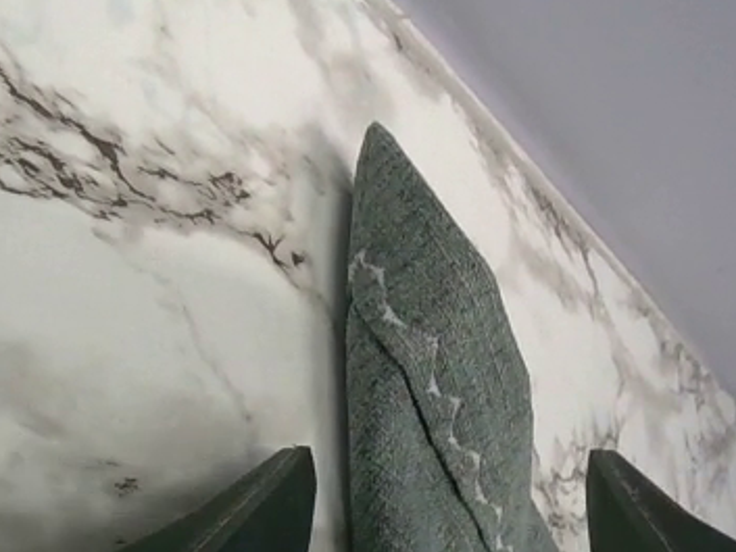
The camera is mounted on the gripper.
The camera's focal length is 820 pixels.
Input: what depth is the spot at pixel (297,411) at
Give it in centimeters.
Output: 16.4 cm
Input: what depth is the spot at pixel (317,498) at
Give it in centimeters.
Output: 16.4 cm
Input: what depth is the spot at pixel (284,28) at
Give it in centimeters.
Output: 18.1 cm
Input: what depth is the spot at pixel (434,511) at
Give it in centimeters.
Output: 18.5 cm
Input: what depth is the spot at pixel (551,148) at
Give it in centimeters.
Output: 30.4 cm
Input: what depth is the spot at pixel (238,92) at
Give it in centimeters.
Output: 16.5 cm
